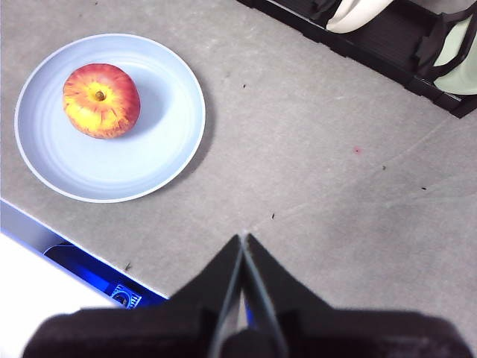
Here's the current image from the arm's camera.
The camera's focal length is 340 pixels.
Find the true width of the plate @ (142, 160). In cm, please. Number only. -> 19.6
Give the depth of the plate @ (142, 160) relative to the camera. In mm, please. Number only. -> 369
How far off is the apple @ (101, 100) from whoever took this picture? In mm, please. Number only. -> 310
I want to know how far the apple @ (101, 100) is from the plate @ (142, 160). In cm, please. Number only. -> 8.1
